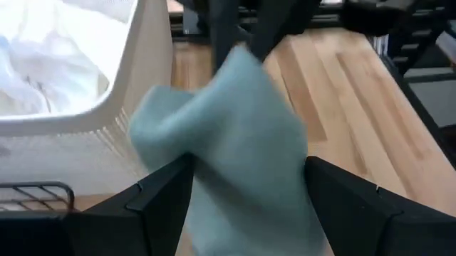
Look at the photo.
To aim directly at the hanging cloth at <228, 142>, the end effector must shift, in its own camera frame, up.
The side offset from the fingertips to the hanging cloth at <228, 142> works out to 1.1 centimetres to the left.
